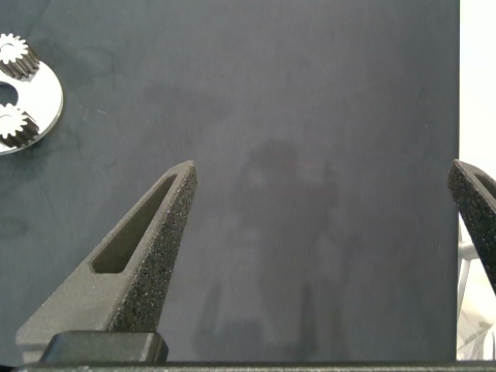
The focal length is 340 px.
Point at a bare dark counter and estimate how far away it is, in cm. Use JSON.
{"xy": [298, 123], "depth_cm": 46.3}
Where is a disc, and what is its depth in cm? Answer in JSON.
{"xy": [49, 103], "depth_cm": 39.2}
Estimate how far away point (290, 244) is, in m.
0.409
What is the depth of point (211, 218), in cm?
40.1
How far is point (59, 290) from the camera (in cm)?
7.4
